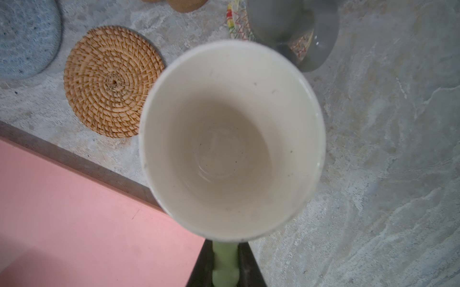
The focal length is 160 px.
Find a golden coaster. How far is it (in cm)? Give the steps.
Position in the image: (114, 65)
Edge pixels: (89, 127), (129, 30)
Apparent size = sqrt((129 - 89)^2 + (127 - 30)^2) = 105 px
Actual size: about 10.5 cm
Distance = focal length * actual size / apparent size = 160 * 10.5 / 105 = 16.0 cm
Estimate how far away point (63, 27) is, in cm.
17.0
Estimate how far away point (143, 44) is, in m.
0.171
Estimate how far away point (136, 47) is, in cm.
17.0
